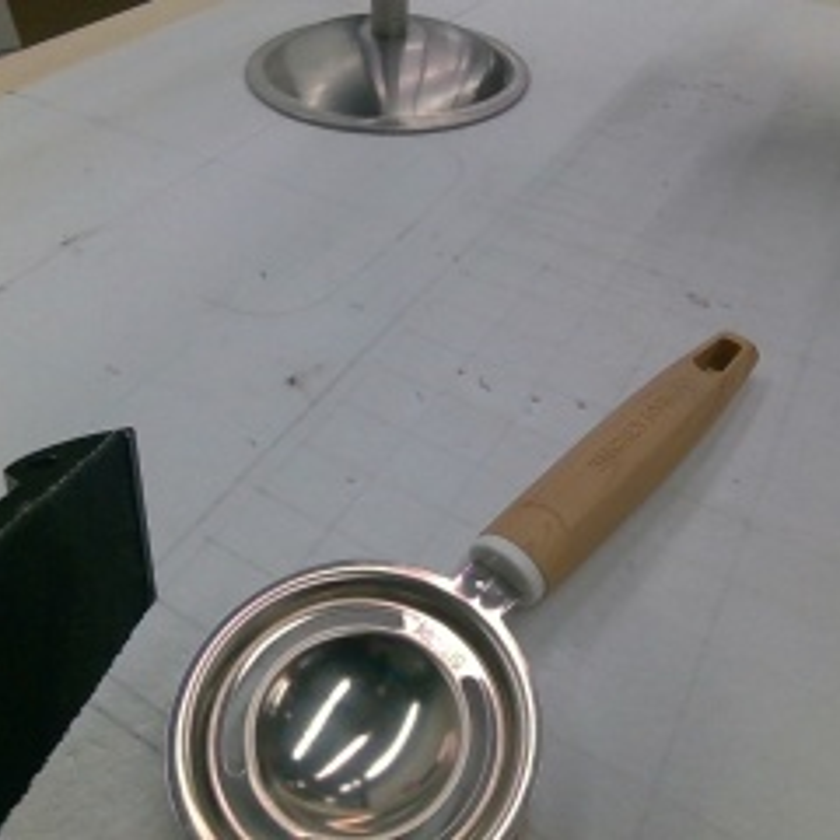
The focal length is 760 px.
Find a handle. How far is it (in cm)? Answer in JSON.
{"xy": [540, 540], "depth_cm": 17.4}
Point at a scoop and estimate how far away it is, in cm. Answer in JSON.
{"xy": [355, 719], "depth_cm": 15.8}
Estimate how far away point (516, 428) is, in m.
0.225
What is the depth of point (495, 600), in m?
0.183
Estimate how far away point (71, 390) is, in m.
0.228
